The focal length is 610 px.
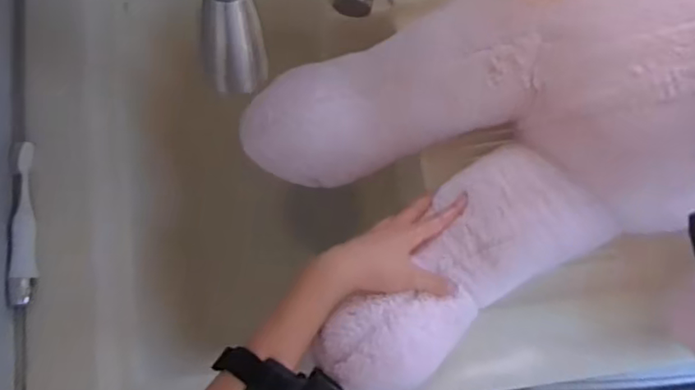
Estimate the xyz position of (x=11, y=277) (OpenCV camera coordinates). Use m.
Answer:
(-0.333, 0.082, 0.604)

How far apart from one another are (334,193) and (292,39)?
24.3 cm

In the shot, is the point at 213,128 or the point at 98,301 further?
the point at 213,128

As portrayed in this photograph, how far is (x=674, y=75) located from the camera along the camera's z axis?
1.585ft

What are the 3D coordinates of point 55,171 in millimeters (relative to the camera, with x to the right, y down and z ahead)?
(-315, -26, 653)

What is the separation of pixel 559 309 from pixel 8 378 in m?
0.591

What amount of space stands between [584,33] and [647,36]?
0.053 meters

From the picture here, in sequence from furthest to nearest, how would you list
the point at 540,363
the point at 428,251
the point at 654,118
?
the point at 540,363 > the point at 428,251 > the point at 654,118

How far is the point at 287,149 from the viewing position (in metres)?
0.617

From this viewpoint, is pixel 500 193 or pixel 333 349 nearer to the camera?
pixel 333 349

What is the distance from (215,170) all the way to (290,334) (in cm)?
43.1

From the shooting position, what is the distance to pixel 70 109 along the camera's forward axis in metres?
0.676

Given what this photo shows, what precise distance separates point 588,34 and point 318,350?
14.39 inches

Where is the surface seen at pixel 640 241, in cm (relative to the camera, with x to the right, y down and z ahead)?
(33.1, 5.3, 68.5)

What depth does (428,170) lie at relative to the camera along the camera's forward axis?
68.9cm

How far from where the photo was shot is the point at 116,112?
680mm

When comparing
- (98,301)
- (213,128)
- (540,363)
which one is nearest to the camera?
(98,301)

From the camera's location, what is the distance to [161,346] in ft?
2.213

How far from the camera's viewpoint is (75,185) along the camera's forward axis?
65.6 centimetres

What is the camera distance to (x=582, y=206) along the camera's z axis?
21.80 inches

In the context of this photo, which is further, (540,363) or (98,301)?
(540,363)

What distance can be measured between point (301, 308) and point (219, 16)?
0.232 meters

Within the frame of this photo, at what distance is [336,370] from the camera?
0.510 m
